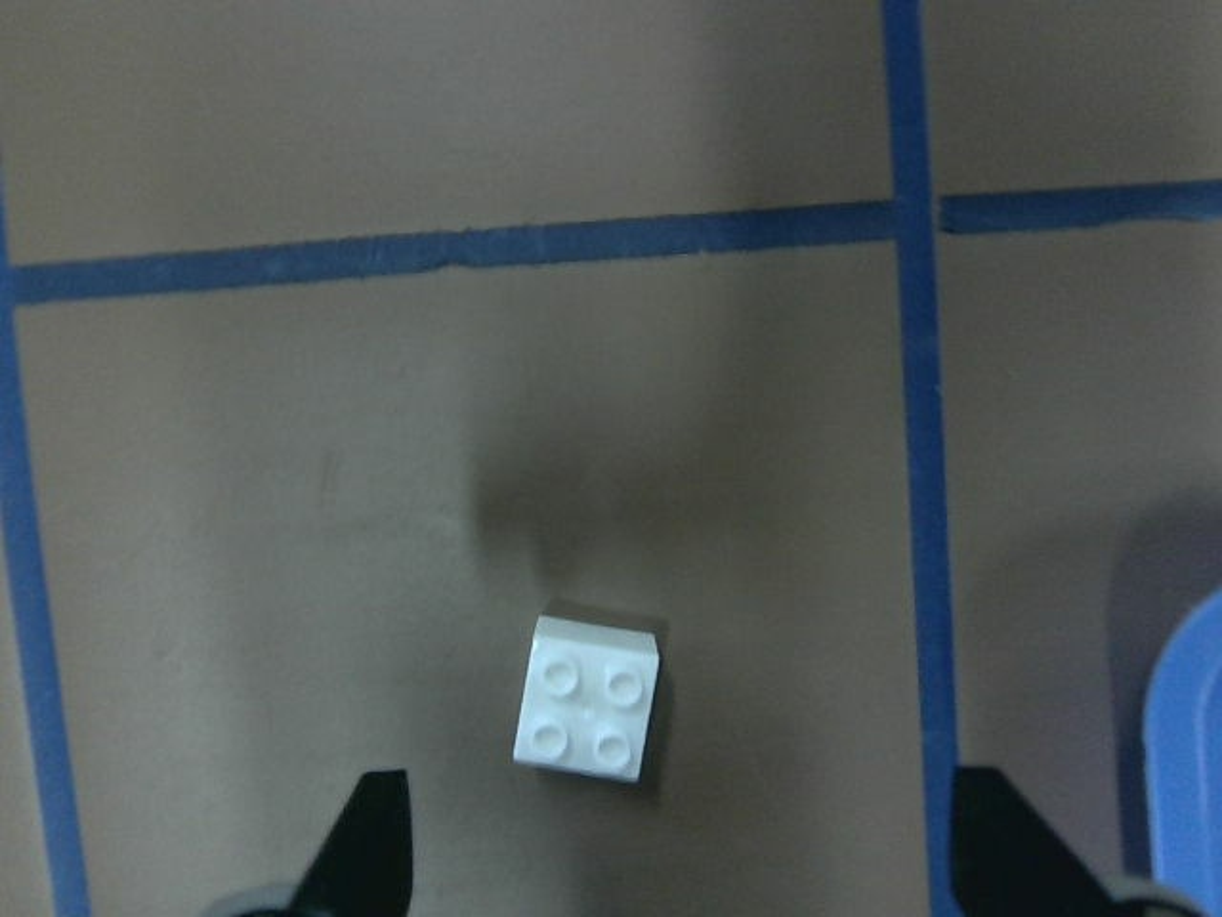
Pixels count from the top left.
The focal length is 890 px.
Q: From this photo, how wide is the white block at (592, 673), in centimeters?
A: Best guess: 3.1 centimeters.
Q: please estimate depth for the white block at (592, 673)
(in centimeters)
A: Approximately 21.9 centimeters.
